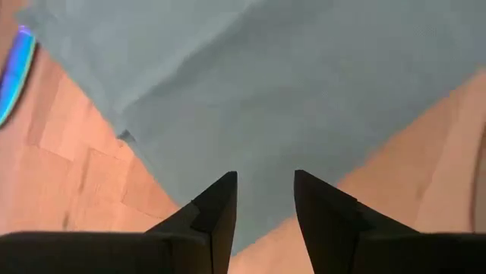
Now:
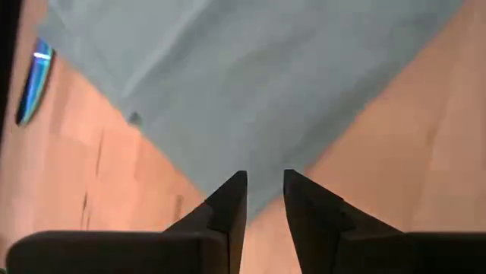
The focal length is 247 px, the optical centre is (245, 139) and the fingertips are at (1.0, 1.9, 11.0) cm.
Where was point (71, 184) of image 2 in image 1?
[50, 200]
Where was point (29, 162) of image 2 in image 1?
[0, 170]
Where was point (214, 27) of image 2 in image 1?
[218, 60]
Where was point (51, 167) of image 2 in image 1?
[27, 179]
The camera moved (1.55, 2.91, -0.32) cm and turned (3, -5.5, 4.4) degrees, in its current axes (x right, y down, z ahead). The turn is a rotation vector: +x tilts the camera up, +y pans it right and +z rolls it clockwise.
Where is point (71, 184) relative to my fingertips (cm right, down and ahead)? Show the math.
In image 1: (50, 200)
Lens distortion: small
Without the rotation = (50, 200) rotated by (-3, 5.5, -4.4) degrees = (89, 223)
Shift in y = 223 - 184 = 39 px
Pixels from centre = 223 - 139 = 84 px
Depth = (focal length * move down - pixels from centre * move ahead) / shift = (247 * 2.91 - 84 * (-0.32)) / 39 = (718.77 - (-26.88)) / 39 = 745.65 / 39 = 19.1 cm
Right of the camera ~ -13.7 cm
Down from the camera ~ 3.5 cm
Offset = (right, down, depth) - fingertips = (-13.7, 3.5, 19.1) - (1.0, 1.9, 11.0) = (-14.7, 1.6, 8.1) cm
Between the fingers? no
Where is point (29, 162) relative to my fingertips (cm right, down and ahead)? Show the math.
In image 1: (0, 170)
Lens distortion: small
Without the rotation = (0, 170) rotated by (-3, 5.5, -4.4) degrees = (44, 197)
Shift in y = 197 - 162 = 35 px
Pixels from centre = 197 - 139 = 58 px
Depth = (focal length * move down - pixels from centre * move ahead) / shift = (247 * 2.91 - 58 * (-0.32)) / 35 = (718.77 - (-18.56)) / 35 = 737.33 / 35 = 21.1 cm
Right of the camera ~ -18.7 cm
Down from the camera ~ 2.0 cm
Offset = (right, down, depth) - fingertips = (-18.7, 2.0, 21.1) - (1.0, 1.9, 11.0) = (-19.7, 0.1, 10.1) cm
Between the fingers? no
